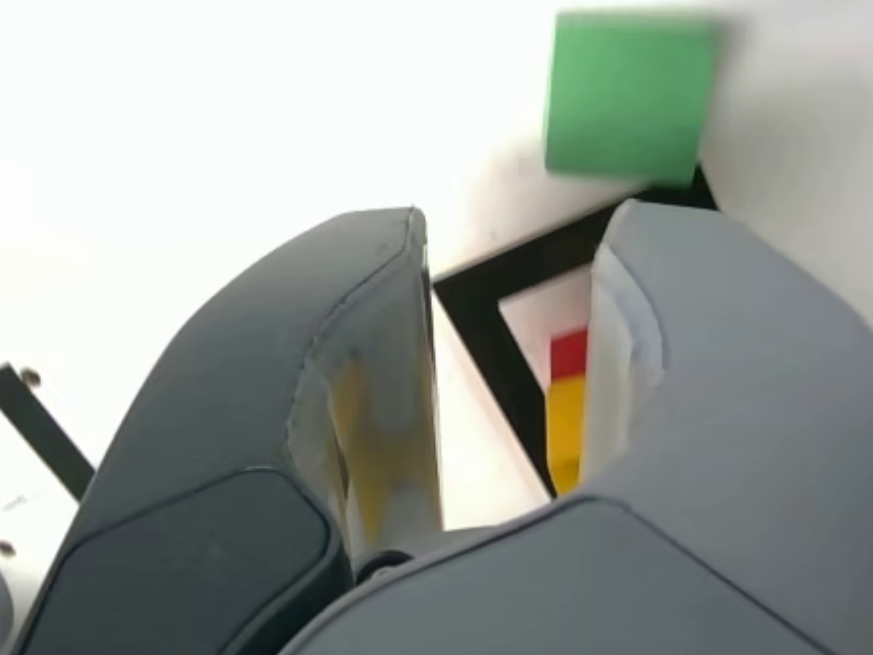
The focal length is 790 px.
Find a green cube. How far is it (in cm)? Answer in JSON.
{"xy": [630, 90], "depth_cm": 20.4}
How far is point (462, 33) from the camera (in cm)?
24.1
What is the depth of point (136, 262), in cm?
29.0
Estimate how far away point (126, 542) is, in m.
0.07
